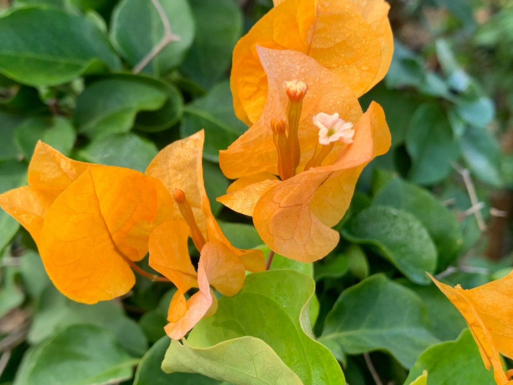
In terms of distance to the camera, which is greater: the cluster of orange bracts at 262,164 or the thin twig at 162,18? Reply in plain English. In terms of distance to the camera, between the cluster of orange bracts at 262,164 and the thin twig at 162,18 the larger belongs to the thin twig.
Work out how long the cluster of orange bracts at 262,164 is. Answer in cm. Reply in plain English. A ruler laid along the cluster of orange bracts at 262,164 would read about 9.3 centimetres.
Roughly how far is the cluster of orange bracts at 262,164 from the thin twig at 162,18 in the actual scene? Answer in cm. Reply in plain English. The 3D distance between the cluster of orange bracts at 262,164 and the thin twig at 162,18 comes to 11.6 centimetres.
